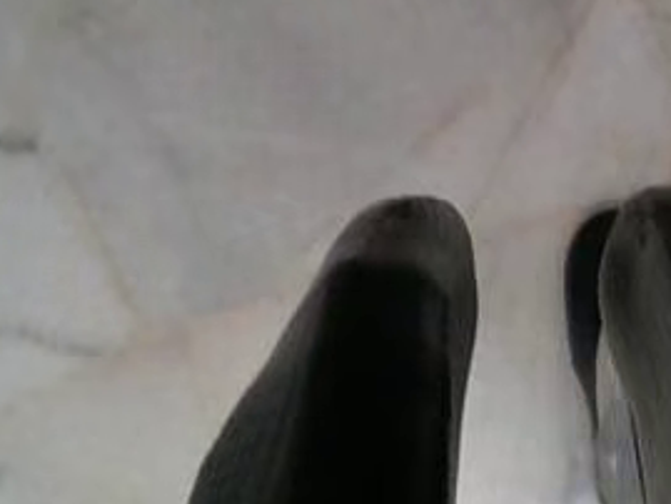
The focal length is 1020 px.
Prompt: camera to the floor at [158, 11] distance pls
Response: Roughly 684 mm.

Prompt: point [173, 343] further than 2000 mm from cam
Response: No.

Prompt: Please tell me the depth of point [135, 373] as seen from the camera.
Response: Roughly 704 mm.

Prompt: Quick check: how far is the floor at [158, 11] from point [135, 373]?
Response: Roughly 241 mm.

